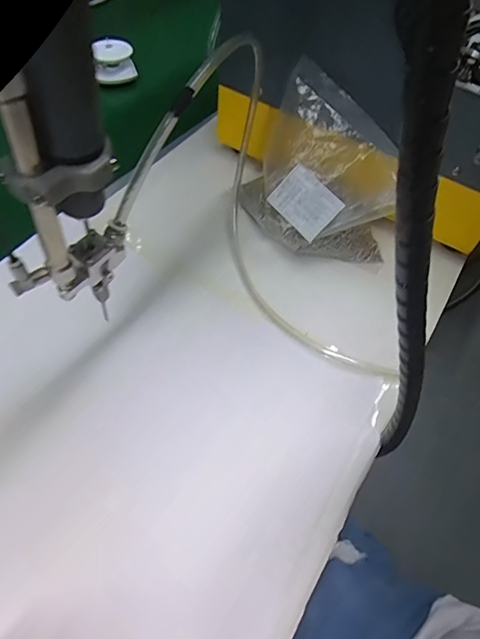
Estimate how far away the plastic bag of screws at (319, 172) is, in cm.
48.2
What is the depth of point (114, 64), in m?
0.70
